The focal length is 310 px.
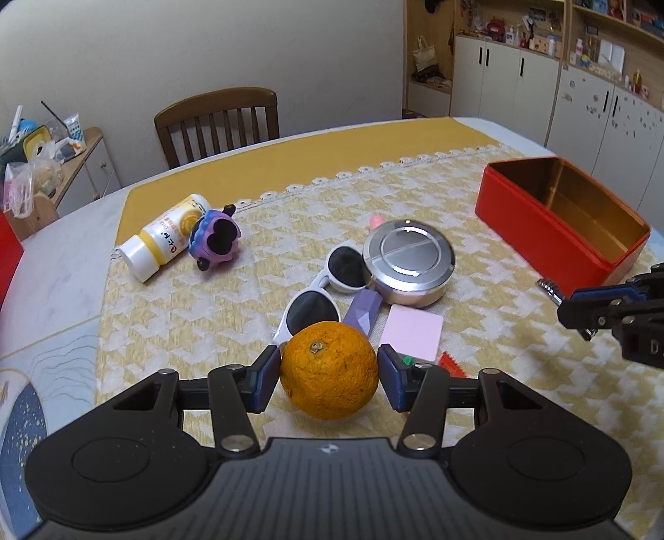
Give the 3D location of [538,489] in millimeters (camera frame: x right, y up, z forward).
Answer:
(39, -39, 37)

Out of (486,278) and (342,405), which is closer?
(342,405)

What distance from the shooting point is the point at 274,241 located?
1.034ft

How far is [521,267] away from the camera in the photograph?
27.2 cm

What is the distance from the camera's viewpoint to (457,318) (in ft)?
0.774

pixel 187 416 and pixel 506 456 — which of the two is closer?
pixel 506 456

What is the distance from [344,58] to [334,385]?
132.0cm

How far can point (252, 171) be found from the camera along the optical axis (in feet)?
1.420

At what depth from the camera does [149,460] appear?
0.048m

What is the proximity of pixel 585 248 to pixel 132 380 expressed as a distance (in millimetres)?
396

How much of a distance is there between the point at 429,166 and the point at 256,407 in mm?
422

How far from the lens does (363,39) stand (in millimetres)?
1014

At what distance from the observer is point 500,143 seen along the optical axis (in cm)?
51.0

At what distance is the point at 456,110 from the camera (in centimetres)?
231.7

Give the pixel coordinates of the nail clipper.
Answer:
(550, 288)

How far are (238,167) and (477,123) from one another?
54.0 centimetres

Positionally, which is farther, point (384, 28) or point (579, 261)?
point (384, 28)

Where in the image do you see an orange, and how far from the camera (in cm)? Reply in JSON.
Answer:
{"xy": [330, 370], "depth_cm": 13.7}

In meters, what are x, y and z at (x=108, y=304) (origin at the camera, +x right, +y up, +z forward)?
(-0.228, -0.028, 0.262)
